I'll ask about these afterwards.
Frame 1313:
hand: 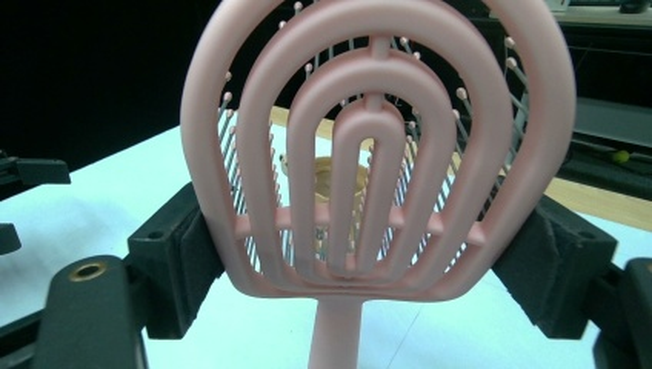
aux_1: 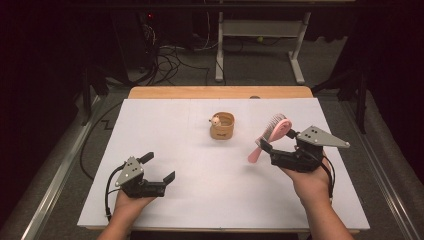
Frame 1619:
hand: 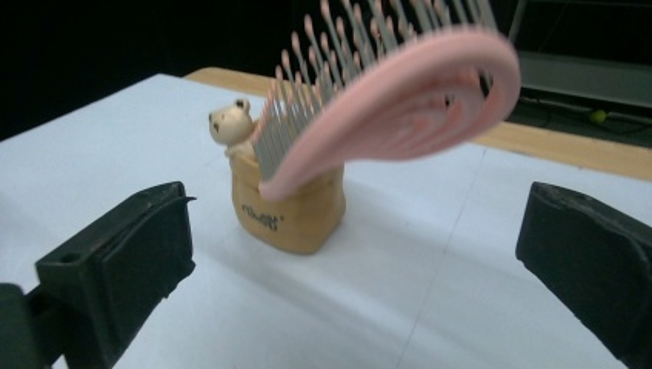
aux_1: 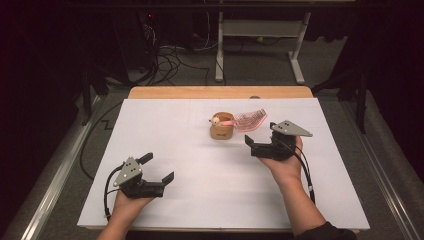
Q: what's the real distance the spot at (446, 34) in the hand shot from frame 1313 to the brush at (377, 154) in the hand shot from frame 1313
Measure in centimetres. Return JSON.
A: {"value_cm": 2.5}
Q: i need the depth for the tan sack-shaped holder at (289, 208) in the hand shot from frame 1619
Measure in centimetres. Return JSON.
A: {"value_cm": 21.0}
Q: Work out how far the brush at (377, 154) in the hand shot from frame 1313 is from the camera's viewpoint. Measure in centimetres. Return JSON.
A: {"value_cm": 6.8}
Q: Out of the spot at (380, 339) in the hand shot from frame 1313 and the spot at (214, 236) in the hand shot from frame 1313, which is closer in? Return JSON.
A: {"value": "spot at (214, 236) in the hand shot from frame 1313"}
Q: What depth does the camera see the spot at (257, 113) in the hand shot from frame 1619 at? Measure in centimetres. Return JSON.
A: {"value_cm": 41.9}
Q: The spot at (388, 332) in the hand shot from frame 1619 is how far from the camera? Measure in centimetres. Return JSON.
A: {"value_cm": 19.2}
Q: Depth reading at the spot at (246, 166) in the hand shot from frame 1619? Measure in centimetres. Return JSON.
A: {"value_cm": 20.6}
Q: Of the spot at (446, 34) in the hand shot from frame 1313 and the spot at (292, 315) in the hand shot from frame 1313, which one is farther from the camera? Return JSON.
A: {"value": "spot at (292, 315) in the hand shot from frame 1313"}
